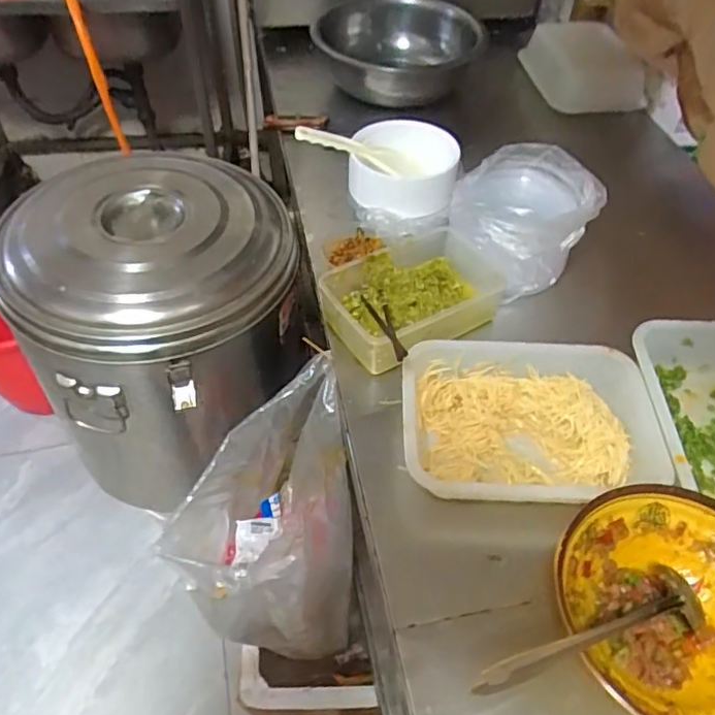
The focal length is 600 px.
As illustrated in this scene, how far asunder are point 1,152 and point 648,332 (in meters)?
2.328

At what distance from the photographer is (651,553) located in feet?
2.056

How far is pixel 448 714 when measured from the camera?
55.5 centimetres

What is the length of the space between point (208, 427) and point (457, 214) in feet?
1.864

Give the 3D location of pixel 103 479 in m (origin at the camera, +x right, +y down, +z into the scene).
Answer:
(-0.461, 0.221, 1.094)

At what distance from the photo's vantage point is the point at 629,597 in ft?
1.935

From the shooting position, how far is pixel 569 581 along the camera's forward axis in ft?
1.877

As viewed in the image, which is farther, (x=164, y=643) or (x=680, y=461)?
(x=164, y=643)

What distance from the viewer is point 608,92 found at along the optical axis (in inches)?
49.74

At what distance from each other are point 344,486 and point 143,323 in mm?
343

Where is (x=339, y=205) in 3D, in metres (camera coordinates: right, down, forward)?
(-0.029, -0.254, 1.007)

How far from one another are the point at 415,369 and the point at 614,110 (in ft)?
2.946

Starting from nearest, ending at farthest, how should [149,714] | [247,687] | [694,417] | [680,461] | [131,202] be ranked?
1. [680,461]
2. [694,417]
3. [131,202]
4. [247,687]
5. [149,714]

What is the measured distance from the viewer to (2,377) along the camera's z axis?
5.402 ft

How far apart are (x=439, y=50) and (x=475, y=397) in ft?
3.024

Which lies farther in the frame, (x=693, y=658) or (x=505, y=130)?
(x=505, y=130)

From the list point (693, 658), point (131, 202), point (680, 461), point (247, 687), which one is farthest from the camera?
point (247, 687)

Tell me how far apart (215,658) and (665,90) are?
1489 mm

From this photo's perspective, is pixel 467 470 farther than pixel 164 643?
No

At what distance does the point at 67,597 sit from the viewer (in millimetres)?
1355

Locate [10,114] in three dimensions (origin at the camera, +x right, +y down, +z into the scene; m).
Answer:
(-1.266, -0.890, 2.201)

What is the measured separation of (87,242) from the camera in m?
0.825

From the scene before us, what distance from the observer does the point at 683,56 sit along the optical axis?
105.7cm
